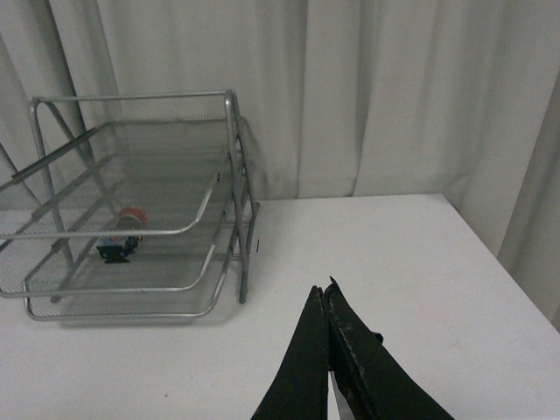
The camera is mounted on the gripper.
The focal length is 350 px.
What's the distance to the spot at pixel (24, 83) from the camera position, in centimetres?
The depth is 57 cm.
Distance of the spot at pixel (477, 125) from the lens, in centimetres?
Looks like 63 cm.
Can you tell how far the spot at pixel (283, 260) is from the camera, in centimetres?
That's 56 cm.
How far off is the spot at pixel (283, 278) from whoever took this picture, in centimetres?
I'd say 53 cm.
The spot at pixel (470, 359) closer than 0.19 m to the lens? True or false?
false
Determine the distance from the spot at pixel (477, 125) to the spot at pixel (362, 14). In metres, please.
Around 0.29 m.
